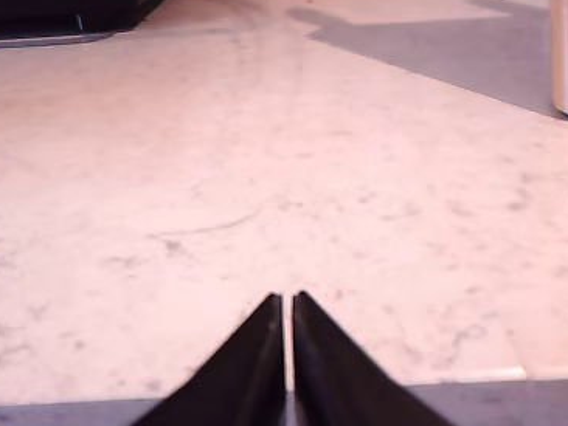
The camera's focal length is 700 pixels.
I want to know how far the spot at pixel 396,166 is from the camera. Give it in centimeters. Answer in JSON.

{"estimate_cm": 24.5}

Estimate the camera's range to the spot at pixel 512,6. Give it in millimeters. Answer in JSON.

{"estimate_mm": 436}

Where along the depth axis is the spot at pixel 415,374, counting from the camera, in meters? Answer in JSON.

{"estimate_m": 0.151}

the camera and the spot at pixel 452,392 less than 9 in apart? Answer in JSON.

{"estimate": true}

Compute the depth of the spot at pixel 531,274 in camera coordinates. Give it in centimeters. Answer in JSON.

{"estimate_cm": 17.4}

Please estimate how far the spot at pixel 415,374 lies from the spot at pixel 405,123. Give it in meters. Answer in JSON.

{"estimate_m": 0.150}

